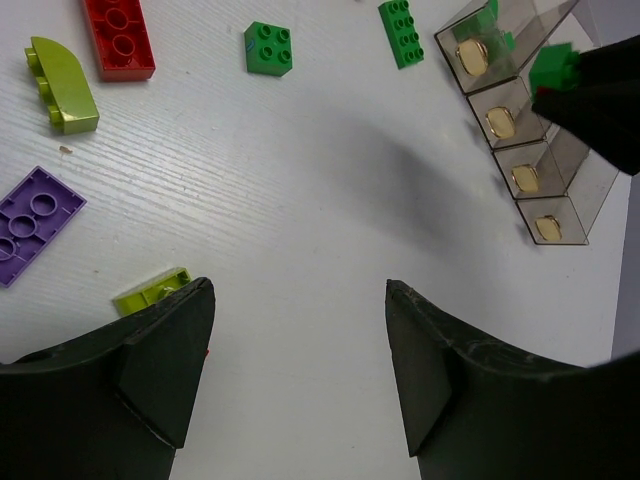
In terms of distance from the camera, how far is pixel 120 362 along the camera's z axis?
0.078 metres

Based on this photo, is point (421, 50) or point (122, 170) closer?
point (122, 170)

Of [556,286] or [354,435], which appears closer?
[354,435]

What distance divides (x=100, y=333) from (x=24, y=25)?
24.5 centimetres

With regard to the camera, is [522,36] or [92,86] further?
[522,36]

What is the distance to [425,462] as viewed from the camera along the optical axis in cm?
9.6

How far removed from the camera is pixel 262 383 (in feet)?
1.051

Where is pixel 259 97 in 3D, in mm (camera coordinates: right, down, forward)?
(-43, -119, 319)

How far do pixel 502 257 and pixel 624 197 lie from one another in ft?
1.335

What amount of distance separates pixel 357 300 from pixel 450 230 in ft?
0.499

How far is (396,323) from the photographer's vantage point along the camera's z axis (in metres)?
0.127

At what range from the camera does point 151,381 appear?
93mm

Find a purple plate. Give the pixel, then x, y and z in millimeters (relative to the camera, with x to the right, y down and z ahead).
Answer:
[30, 225], at (-162, -10, 222)

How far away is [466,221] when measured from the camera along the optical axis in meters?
0.462

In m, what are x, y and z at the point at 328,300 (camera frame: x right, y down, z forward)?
(0.014, 0.051, 0.355)

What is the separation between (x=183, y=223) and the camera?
11.28 inches

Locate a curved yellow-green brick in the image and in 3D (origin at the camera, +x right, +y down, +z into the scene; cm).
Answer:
[62, 85], at (-14.1, -8.9, 21.9)

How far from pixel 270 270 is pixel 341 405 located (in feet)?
0.484

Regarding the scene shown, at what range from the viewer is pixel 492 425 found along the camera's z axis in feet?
0.201
